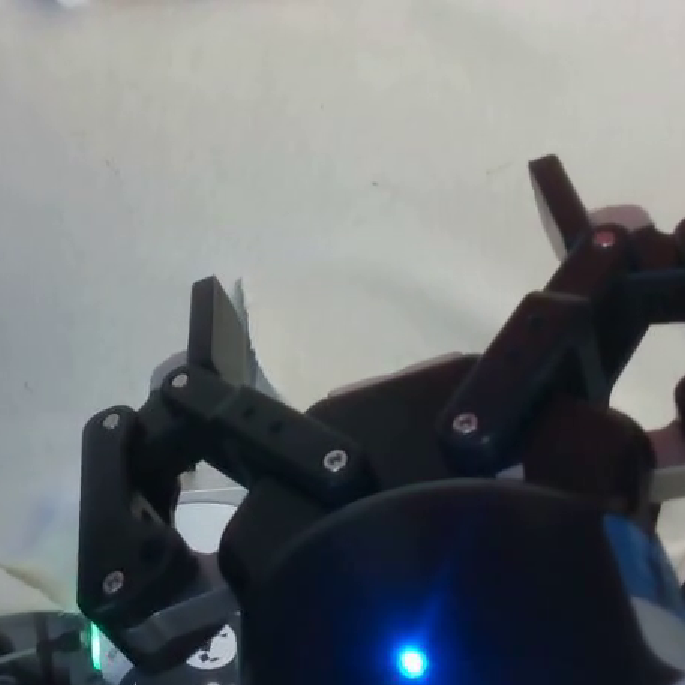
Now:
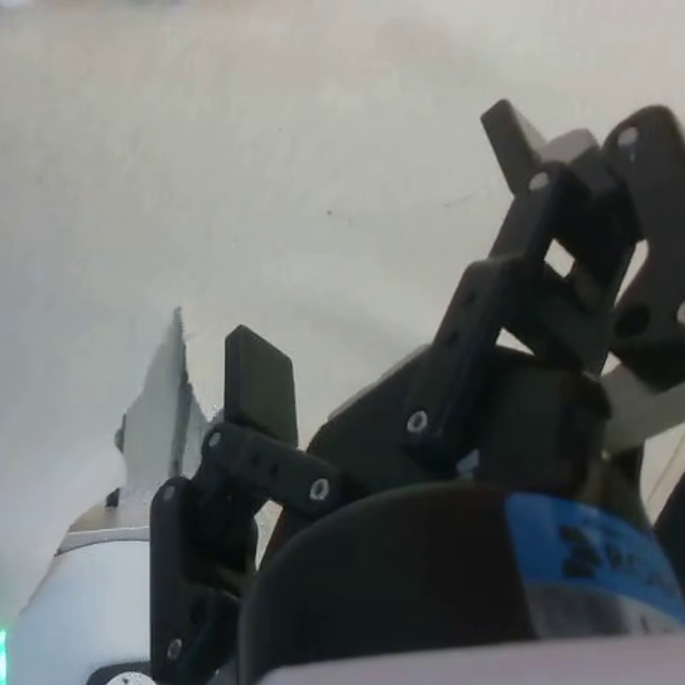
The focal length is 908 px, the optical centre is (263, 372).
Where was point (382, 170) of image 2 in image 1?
[423, 141]
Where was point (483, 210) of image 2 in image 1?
[525, 175]
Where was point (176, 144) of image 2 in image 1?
[227, 126]
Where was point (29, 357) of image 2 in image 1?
[107, 329]
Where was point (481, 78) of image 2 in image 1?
[512, 48]
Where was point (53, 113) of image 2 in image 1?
[117, 103]
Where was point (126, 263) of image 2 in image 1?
[189, 238]
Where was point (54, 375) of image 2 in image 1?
[131, 346]
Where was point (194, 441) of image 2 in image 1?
hidden
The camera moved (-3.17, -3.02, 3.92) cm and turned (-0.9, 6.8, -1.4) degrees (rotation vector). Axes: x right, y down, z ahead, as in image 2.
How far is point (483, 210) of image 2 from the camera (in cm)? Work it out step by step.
In image 1: (525, 175)
Lens distortion: small
Without the rotation = (525, 175) rotated by (0.9, -6.8, 1.4) degrees = (417, 171)
Disparity in x = 417 - 483 = -66 px
Pixels from centre = 417 - 263 = 154 px
Depth = (focal length * move right - pixels from centre * move ahead) / disparity = (908 * (-3.17) - 154 * 3.92) / (-66) = (-2878.36 - 603.68) / (-66) = -3482.04 / (-66) = 52.8 cm
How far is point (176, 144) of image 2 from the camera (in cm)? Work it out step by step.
In image 1: (227, 126)
Lens distortion: small
Without the rotation = (227, 126) rotated by (0.9, -6.8, 1.4) degrees = (124, 106)
Disparity in x = 124 - 176 = -52 px
Pixels from centre = 124 - 263 = -139 px
Depth = (focal length * move right - pixels from centre * move ahead) / disparity = (908 * (-3.17) - (-139) * 3.92) / (-52) = (-2878.36 - (-544.88)) / (-52) = -2333.48 / (-52) = 44.9 cm
